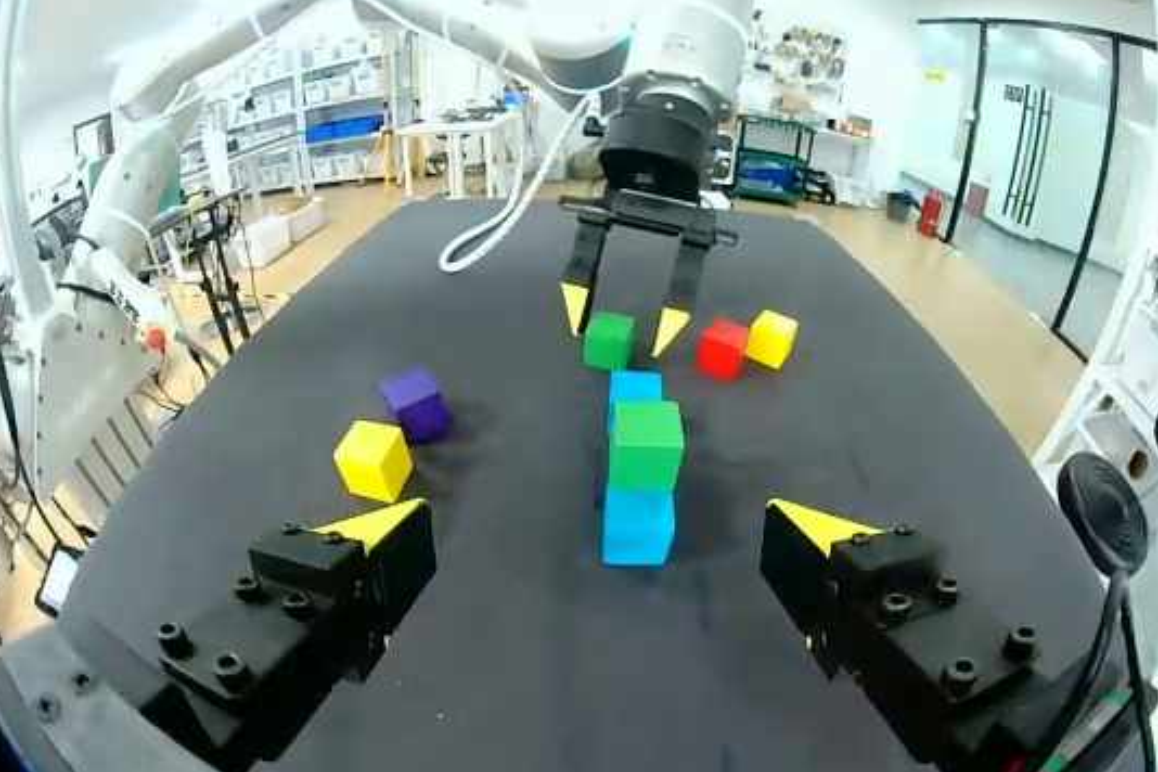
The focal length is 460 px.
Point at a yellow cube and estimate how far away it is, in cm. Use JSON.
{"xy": [371, 454], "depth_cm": 20.4}
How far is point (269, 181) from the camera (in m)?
3.593
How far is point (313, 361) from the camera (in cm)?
31.3
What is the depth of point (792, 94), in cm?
372.5
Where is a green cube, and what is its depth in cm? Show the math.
Location: (647, 439)
Opposite edges: (647, 402), (647, 489)
Apparent size = 489 − 402 = 87 px
Actual size ≈ 3.9 cm
Distance from the camera = focal length × actual size ÷ apparent size = 460 × 3.9 ÷ 87 = 20.6 cm
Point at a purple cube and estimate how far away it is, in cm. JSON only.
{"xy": [410, 393], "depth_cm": 24.7}
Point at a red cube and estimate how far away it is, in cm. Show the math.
Location: (723, 339)
Opposite edges: (717, 375), (727, 322)
Apparent size = √((727 − 717)² + (375 − 322)²) = 54 px
Actual size ≈ 4.0 cm
Distance from the camera = focal length × actual size ÷ apparent size = 460 × 4.0 ÷ 54 = 34.1 cm
